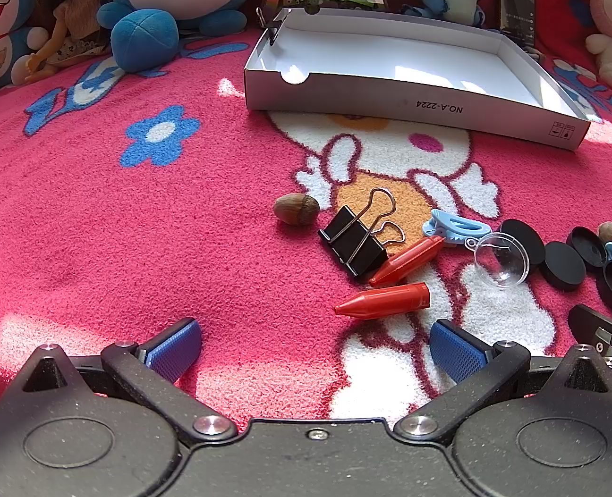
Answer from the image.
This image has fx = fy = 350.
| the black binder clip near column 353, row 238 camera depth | 7 inches |
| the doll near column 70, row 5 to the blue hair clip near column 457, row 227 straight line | 22 inches |
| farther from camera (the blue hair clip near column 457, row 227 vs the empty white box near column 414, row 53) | the empty white box |
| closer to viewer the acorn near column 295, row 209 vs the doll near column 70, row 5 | the acorn |
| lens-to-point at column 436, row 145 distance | 9 inches |
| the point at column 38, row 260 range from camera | 7 inches |
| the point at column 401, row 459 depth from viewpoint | 2 inches |
